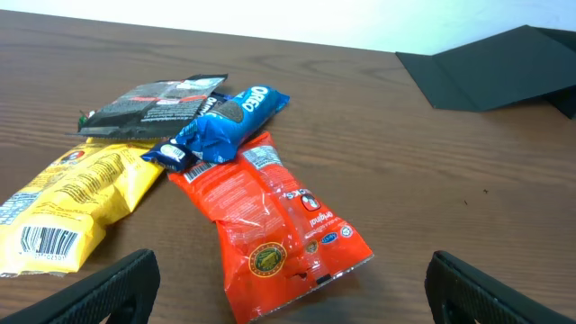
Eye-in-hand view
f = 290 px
If I stand where the camera is, which way do I move my hand to go from the yellow packet seen at column 86, row 190 to the blue packet seen at column 212, row 136, left or right? right
After a vertical cut through the gripper's center, which piece, right or left, should I keep to get rid of the blue packet seen at column 212, row 136? right
Someone who gets it wrong says the yellow packet seen at column 86, row 190 is on which side of the gripper in the camera view, right or left? right
